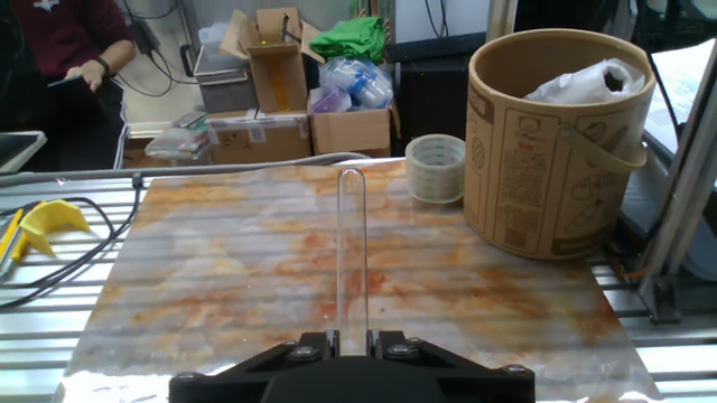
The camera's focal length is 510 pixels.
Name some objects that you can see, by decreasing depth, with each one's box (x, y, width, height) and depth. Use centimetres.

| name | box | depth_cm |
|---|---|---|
| black computer keyboard | [385, 32, 100, 31] | 217.3 |
| white plastic bag | [319, 57, 74, 52] | 209.6 |
| gray plastic storage box | [195, 43, 63, 71] | 208.9 |
| open cardboard box | [309, 103, 91, 54] | 199.0 |
| open cardboard box | [220, 8, 105, 105] | 198.6 |
| clear tape roll | [406, 134, 60, 70] | 78.3 |
| yellow plastic clamp | [20, 200, 70, 56] | 73.1 |
| brown cardboard bucket | [464, 29, 191, 231] | 56.1 |
| white plastic bag | [524, 58, 121, 46] | 51.4 |

